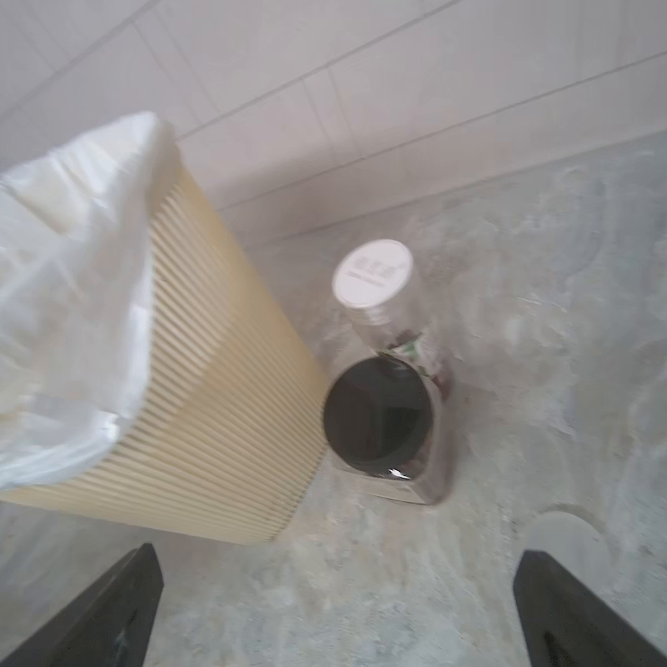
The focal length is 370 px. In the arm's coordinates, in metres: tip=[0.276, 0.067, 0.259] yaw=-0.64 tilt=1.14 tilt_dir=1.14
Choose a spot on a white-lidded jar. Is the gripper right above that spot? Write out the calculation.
White-lidded jar: at (372, 271)
Spot straight below the gripper: (477, 622)
Gap right in the picture ≈ -0.012 m
Gap up in the picture ≈ 0.193 m
Picture right, in the arm's axes = (cos(yaw), sin(yaw)) = (cos(-0.64), sin(-0.64)) = (0.802, -0.597)
Picture up, in the arm's axes = (-sin(yaw), cos(yaw)) = (0.597, 0.802)
Move = gap right · picture right + gap up · picture up = -0.012 · (0.802, -0.597) + 0.193 · (0.597, 0.802) = (0.106, 0.162) m
Goal = tip + move = (0.276, 0.067) + (0.106, 0.162) = (0.382, 0.229) m
Distance to move = √(0.106² + 0.162²) = 0.194 m
Lined up (within 0.02 m)? 0.194 ≥ 0.02, so no
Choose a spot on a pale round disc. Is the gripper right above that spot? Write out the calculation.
Pale round disc: at (568, 537)
Spot straight below the gripper: (477, 622)
Gap right in the picture ≈ 0.077 m
Gap up in the picture ≈ 0.050 m
Picture right, in the arm's axes = (cos(yaw), sin(yaw)) = (cos(-0.64), sin(-0.64)) = (0.802, -0.597)
Picture up, in the arm's axes = (-sin(yaw), cos(yaw)) = (0.597, 0.802)
Move = gap right · picture right + gap up · picture up = 0.077 · (0.802, -0.597) + 0.050 · (0.597, 0.802) = (0.092, -0.006) m
Goal = tip + move = (0.276, 0.067) + (0.092, -0.006) = (0.368, 0.061) m
Distance to move = √(0.092² + (-0.006)²) = 0.092 m
Lined up (within 0.02 m)? 0.092 ≥ 0.02, so no
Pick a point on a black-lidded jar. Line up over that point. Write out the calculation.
Black-lidded jar: at (376, 417)
Spot straight below the gripper: (477, 622)
Gap right in the picture ≈ -0.036 m
Gap up in the picture ≈ 0.118 m
Picture right, in the arm's axes = (cos(yaw), sin(yaw)) = (cos(-0.64), sin(-0.64)) = (0.802, -0.597)
Picture up, in the arm's axes = (-sin(yaw), cos(yaw)) = (0.597, 0.802)
Move = gap right · picture right + gap up · picture up = -0.036 · (0.802, -0.597) + 0.118 · (0.597, 0.802) = (0.042, 0.116) m
Goal = tip + move = (0.276, 0.067) + (0.042, 0.116) = (0.318, 0.183) m
Distance to move = √(0.042² + 0.116²) = 0.123 m
Lined up already (within 0.02 m)? 0.123 ≥ 0.02, so no
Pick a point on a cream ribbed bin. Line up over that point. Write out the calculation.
Cream ribbed bin: at (210, 405)
Spot straight below the gripper: (477, 622)
Gap right in the picture ≈ -0.138 m
Gap up in the picture ≈ 0.114 m
Picture right, in the arm's axes = (cos(yaw), sin(yaw)) = (cos(-0.64), sin(-0.64)) = (0.802, -0.597)
Picture up, in the arm's axes = (-sin(yaw), cos(yaw)) = (0.597, 0.802)
Move = gap right · picture right + gap up · picture up = -0.138 · (0.802, -0.597) + 0.114 · (0.597, 0.802) = (-0.043, 0.174) m
Goal = tip + move = (0.276, 0.067) + (-0.043, 0.174) = (0.233, 0.241) m
Distance to move = √((-0.043)² + 0.174²) = 0.179 m
Lined up already (within 0.02 m)? 0.179 ≥ 0.02, so no
